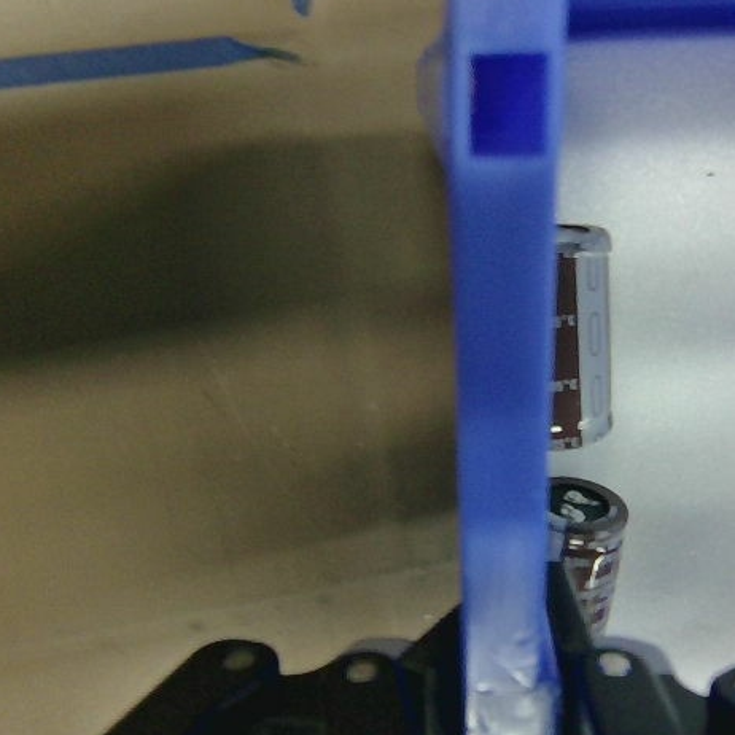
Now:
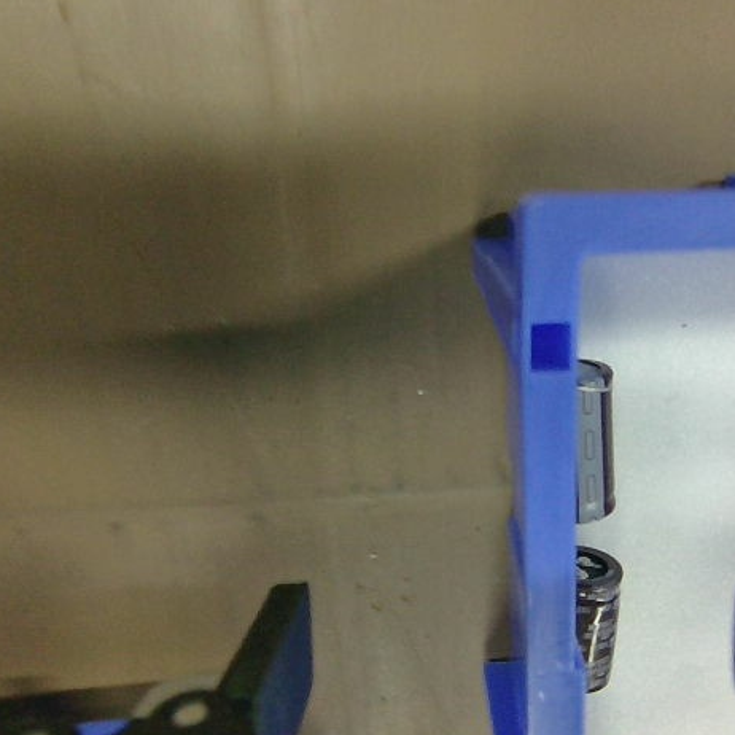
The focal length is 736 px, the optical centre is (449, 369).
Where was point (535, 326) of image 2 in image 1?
moved
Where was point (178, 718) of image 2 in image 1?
on the gripper
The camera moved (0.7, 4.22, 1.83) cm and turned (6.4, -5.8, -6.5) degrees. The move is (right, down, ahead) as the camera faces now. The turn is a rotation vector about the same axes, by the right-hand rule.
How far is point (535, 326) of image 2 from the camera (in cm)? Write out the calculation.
In image 1: it moved, so can't triangulate
Depth by eye ≈ 15.0 cm
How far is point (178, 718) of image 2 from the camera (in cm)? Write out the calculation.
In image 1: it moves with the camera, so can't triangulate
Depth by eye ≈ 9.9 cm
